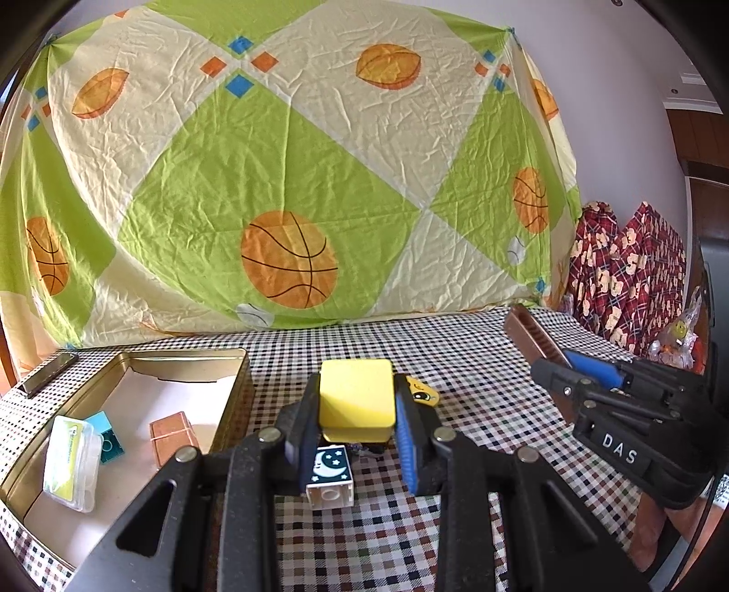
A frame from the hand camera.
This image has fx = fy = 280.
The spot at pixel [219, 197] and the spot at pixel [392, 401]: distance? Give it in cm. Estimated: 39.8 centimetres.
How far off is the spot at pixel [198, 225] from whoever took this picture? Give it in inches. Somewhere near 14.3 inches.
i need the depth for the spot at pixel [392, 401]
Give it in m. Depth: 0.101 metres.
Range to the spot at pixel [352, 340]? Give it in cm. Approximately 44.2 centimetres.
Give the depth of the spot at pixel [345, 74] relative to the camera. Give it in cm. I'd estimate 35.0 centimetres.
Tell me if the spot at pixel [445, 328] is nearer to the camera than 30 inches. yes
